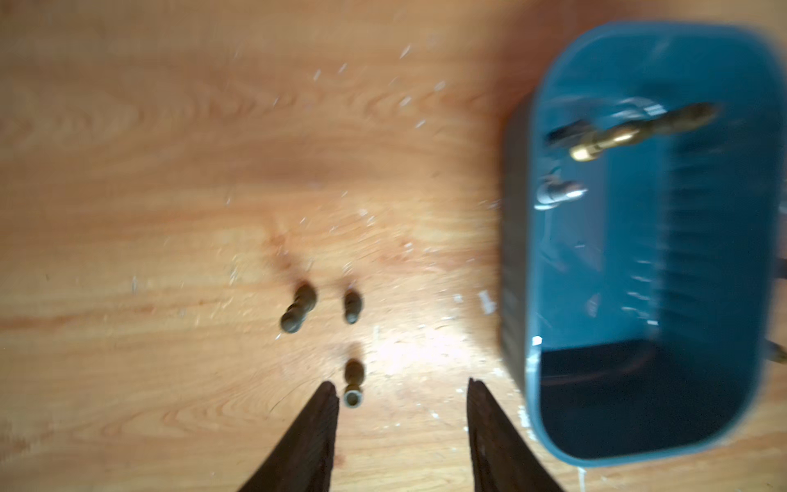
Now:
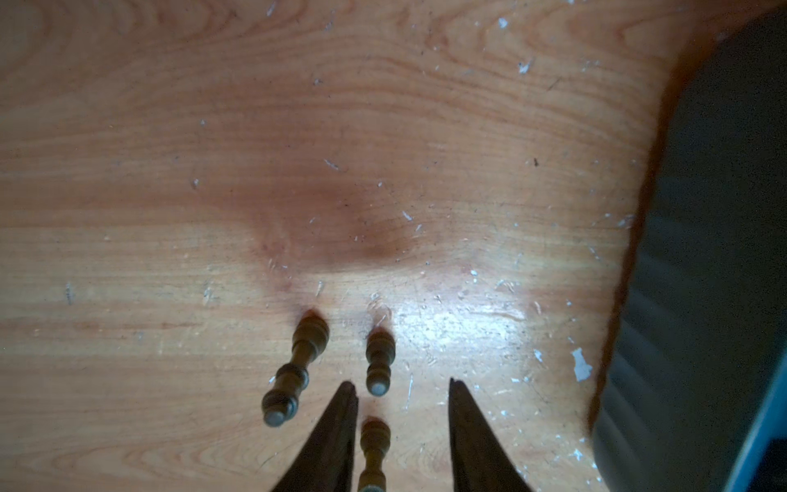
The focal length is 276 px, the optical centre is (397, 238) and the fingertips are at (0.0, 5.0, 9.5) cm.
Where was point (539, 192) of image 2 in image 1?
[440, 192]
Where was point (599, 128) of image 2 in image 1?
[468, 152]
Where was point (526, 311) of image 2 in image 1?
[445, 268]
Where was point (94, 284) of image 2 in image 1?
[152, 277]
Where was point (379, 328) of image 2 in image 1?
[351, 289]
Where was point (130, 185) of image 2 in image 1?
[184, 207]
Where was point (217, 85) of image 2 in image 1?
[243, 143]
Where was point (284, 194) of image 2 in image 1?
[284, 205]
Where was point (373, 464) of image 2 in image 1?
[354, 384]
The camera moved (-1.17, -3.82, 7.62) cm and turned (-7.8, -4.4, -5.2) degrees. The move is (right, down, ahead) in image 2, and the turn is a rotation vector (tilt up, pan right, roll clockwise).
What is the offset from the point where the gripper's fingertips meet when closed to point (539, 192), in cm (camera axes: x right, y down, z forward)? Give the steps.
In image 1: (440, 192)
Lens distortion: small
With the camera's turn undone = (440, 192) rotated by (7.8, 4.4, 5.2) degrees = (470, 157)
Shift in x = 470 - 539 = -69 px
Pixels from centre = 470 - 397 = 73 px
Depth = (focal length * move right - pixels from centre * move ahead) / shift = (276 * (-1.17) - 73 * 7.62) / (-69) = (-322.92 - 556.26) / (-69) = -879.18 / (-69) = 12.7 cm
Right of the camera: about 6.5 cm
Down from the camera: about -1.9 cm
From the fingertips = (right, down, depth) - fingertips = (6.5, -1.9, 12.7) - (0.0, 5.0, 9.5) = (6.5, -6.9, 3.2) cm
Between the fingers? no
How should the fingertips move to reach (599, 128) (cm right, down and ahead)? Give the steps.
In image 1: (468, 152)
Lens distortion: small
With the camera's turn undone = (468, 152) rotated by (7.8, 4.4, 5.2) degrees = (506, 114)
Shift in x = 506 - 599 = -93 px
Pixels from centre = 506 - 397 = 109 px
Depth = (focal length * move right - pixels from centre * move ahead) / shift = (276 * (-1.17) - 109 * 7.62) / (-93) = (-322.92 - 830.58) / (-93) = -1153.5 / (-93) = 12.4 cm
Right of the camera: about 9.1 cm
Down from the camera: about -4.6 cm
From the fingertips = (right, down, depth) - fingertips = (9.1, -4.6, 12.4) - (0.0, 5.0, 9.5) = (9.1, -9.6, 2.9) cm
Between the fingers? no
